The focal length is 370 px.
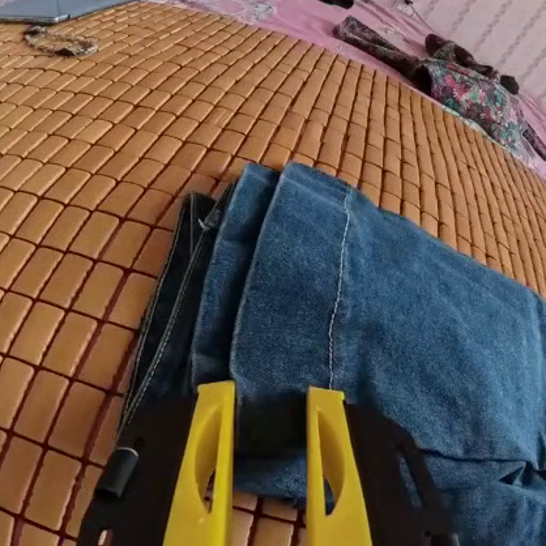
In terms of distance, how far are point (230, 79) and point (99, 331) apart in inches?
15.42

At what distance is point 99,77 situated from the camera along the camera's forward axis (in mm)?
411

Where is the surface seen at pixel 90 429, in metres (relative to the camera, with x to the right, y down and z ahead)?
(-0.105, 0.082, 0.179)

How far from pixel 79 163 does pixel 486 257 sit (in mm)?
445

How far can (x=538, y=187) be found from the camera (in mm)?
649

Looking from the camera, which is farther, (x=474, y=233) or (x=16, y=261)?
(x=474, y=233)

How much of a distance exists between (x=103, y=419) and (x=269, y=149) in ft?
0.997

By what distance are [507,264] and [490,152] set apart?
352 millimetres

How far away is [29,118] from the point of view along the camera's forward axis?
1.104 feet

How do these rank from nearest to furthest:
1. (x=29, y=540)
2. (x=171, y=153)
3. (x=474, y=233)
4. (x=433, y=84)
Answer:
(x=29, y=540) < (x=171, y=153) < (x=474, y=233) < (x=433, y=84)

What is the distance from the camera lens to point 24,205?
0.865 ft

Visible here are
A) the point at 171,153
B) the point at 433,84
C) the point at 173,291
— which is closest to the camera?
the point at 173,291

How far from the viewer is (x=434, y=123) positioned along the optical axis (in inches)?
24.21

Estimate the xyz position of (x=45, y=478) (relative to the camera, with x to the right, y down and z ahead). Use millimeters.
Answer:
(-128, 103, 156)

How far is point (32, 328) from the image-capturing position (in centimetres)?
20.6

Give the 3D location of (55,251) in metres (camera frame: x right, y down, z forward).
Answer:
(-0.156, -0.024, 0.245)

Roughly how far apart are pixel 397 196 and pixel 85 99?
1.179 feet

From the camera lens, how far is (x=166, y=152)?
0.343m

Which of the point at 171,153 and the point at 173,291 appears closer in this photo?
the point at 173,291

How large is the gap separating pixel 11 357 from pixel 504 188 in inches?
27.32

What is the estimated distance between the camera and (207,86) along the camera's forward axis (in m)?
0.446

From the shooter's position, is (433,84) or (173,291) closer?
(173,291)

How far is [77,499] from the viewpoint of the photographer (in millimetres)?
154
